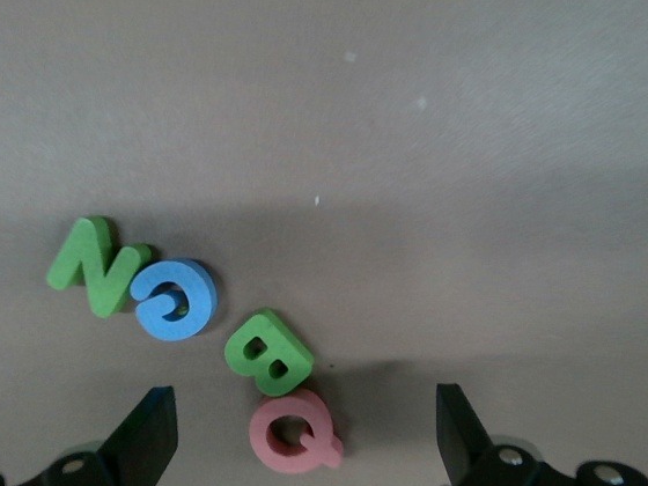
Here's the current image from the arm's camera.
What's the distance from my viewpoint to the surface at (169, 472) (meters)? 0.193
If I'm looking through this camera, how far away is the surface at (491, 392) (meters)? 0.174
How far away does the surface at (64, 138) sit from the point where this was shot (meters)? 0.176
Estimate the camera's range to the surface at (456, 171). Give it in meters. 0.164
